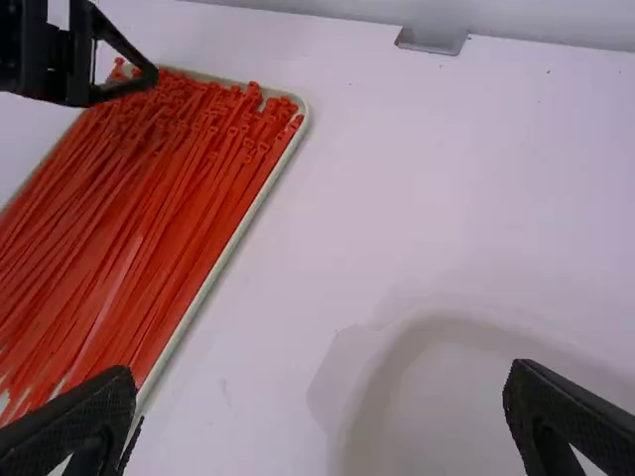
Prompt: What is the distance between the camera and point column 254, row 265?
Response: 12.3 inches

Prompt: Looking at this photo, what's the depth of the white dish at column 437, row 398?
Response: 9.5 inches

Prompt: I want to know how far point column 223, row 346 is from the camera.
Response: 11.4 inches

